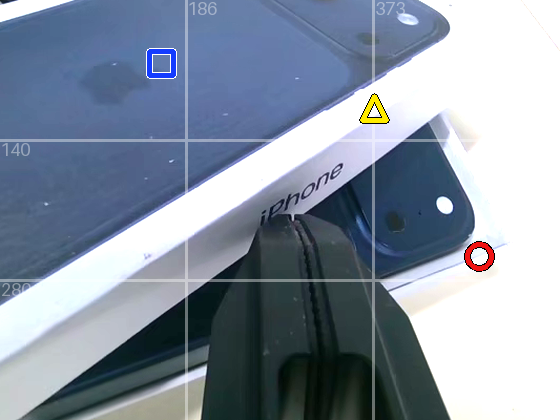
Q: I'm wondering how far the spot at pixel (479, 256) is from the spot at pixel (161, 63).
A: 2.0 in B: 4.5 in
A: B
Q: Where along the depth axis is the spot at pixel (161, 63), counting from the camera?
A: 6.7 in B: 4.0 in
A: B
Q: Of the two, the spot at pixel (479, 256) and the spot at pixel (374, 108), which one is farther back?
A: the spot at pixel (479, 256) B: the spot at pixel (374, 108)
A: A
